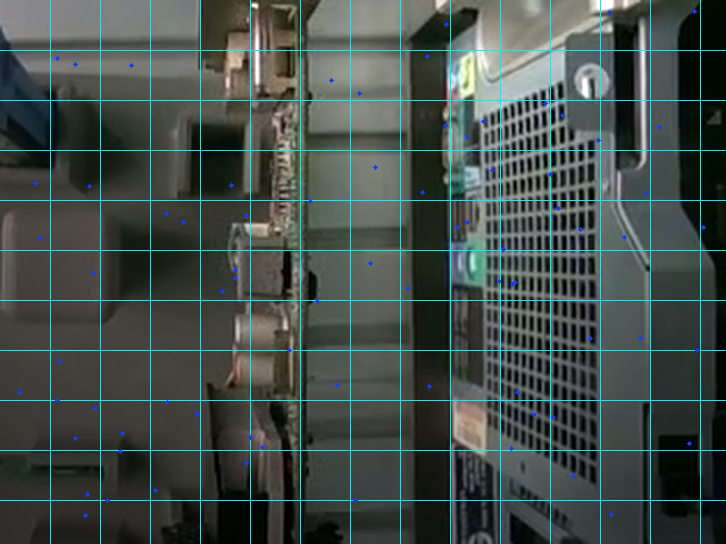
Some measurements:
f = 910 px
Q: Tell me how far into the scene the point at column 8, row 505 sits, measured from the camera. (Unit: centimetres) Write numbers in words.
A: Thirty-five centimetres.
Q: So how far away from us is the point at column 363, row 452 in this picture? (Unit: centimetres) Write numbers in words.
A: Thirty-eight centimetres.
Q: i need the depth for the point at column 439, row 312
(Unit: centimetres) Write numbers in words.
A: Thirty-seven centimetres.
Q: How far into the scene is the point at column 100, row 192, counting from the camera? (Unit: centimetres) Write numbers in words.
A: Thirty-six centimetres.
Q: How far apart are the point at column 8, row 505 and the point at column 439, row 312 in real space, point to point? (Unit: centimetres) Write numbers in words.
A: Nineteen centimetres.
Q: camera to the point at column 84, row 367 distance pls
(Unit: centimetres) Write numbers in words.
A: Thirty-six centimetres.
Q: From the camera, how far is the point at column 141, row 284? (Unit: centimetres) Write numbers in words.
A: Thirty-six centimetres.
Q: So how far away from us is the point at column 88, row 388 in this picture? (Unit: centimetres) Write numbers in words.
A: Thirty-six centimetres.
